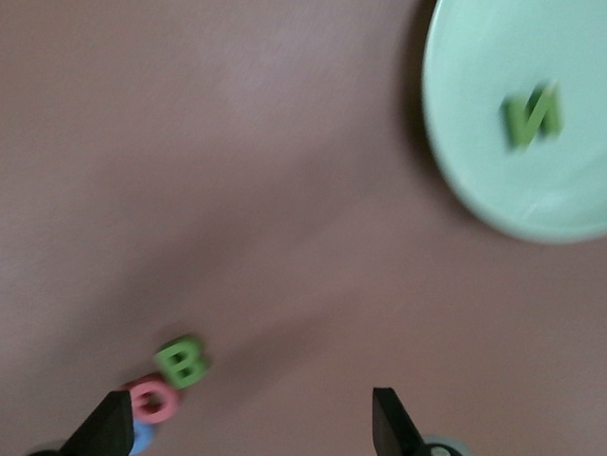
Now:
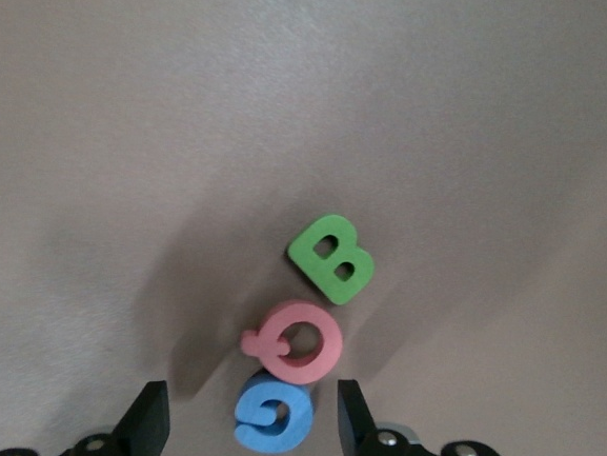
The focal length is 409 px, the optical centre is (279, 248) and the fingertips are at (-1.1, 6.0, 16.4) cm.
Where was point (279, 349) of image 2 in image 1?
[139, 402]
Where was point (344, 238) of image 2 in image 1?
[187, 357]
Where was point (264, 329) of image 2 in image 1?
[132, 390]
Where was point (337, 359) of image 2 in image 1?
[173, 414]
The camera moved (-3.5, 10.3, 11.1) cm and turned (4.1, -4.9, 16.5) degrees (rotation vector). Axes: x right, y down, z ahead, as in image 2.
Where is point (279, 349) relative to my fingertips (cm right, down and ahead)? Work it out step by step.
In image 1: (139, 402)
Lens distortion: small
With the camera's turn undone = (139, 402) rotated by (-4.1, 4.9, -16.5) degrees = (226, 462)
Disparity in y = 462 - 349 = 113 px
Pixels from centre = 462 - 248 = 214 px
Depth = (focal length · move down - pixels from centre · move ahead) / disparity = (409 · 10.3 - 214 · 11.1) / 113 = (4212.7 - 2375.4) / 113 = 1837.3 / 113 = 16.3 cm
Right of the camera = (x - centre x) · depth / focal length = (279 - 279) · 16.3 / 409 = 0.0 cm
Down from the camera = (y - centre y) · depth / focal length = (349 - 248) · 16.3 / 409 = 4.0 cm
Offset = (right, down, depth) - fingertips = (0.0, 4.0, 16.3) - (-1.1, 6.0, 16.4) = (1.1, -2.0, -0.1) cm
Is that point where the fingertips would close? no
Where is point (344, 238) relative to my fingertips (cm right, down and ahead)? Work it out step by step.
In image 1: (187, 357)
Lens distortion: small
With the camera's turn undone = (187, 357) rotated by (-4.1, 4.9, -16.5) degrees = (260, 404)
Disparity in y = 404 - 238 = 166 px
Pixels from centre = 404 - 248 = 156 px
Depth = (focal length · move down - pixels from centre · move ahead) / disparity = (409 · 10.3 - 156 · 11.1) / 166 = (4212.7 - 1731.6) / 166 = 2481.1 / 166 = 14.9 cm
Right of the camera = (x - centre x) · depth / focal length = (344 - 279) · 14.9 / 409 = 2.4 cm
Down from the camera = (y - centre y) · depth / focal length = (238 - 248) · 14.9 / 409 = -0.4 cm
Offset = (right, down, depth) - fingertips = (2.4, -0.4, 14.9) - (-1.1, 6.0, 16.4) = (3.5, -6.4, -1.5) cm
Is that point where the fingertips would close? no
